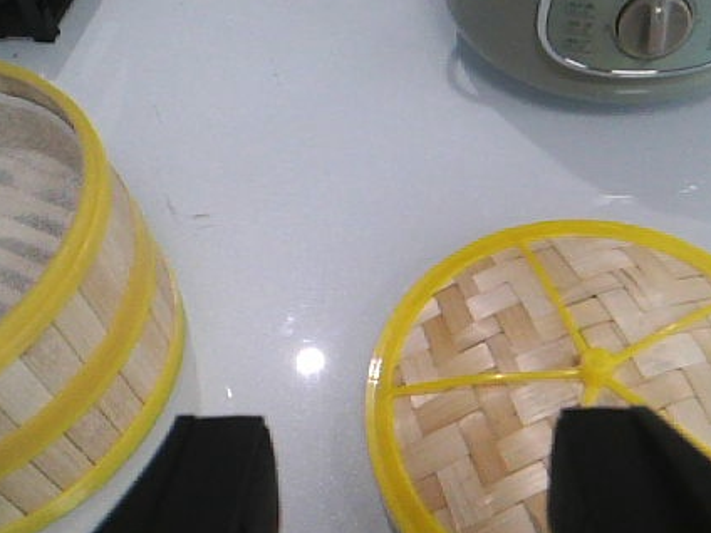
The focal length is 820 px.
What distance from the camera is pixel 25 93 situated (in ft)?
1.38

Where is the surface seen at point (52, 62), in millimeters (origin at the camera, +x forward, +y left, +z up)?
(625, 224, 152)

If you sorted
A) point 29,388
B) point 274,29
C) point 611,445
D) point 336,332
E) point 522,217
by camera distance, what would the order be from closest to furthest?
point 611,445, point 29,388, point 336,332, point 522,217, point 274,29

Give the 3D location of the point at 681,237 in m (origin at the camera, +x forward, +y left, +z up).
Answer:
(0.469, -0.188, 0.017)

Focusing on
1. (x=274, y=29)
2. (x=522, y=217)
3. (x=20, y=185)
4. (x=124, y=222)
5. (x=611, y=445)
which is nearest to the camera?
(x=611, y=445)

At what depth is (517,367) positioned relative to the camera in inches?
15.33

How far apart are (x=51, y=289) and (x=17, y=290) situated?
0.194 ft

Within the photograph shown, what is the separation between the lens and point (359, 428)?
0.42 meters

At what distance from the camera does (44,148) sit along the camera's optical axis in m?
0.43

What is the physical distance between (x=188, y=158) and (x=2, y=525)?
25.3 cm

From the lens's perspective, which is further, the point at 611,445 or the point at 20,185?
the point at 20,185

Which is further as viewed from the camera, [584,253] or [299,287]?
[299,287]

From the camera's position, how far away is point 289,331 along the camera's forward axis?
0.46 metres

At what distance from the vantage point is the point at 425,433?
0.39 m

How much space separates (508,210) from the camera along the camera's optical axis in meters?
0.49

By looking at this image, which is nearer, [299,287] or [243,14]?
[299,287]

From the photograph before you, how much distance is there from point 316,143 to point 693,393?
0.29m

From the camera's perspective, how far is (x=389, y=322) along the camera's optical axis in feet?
1.42

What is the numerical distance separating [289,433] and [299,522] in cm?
4.6

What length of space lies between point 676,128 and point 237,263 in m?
0.29

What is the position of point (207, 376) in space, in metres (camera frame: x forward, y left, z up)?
(0.448, 0.079, -0.059)

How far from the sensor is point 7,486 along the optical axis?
374mm

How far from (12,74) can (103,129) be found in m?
0.16
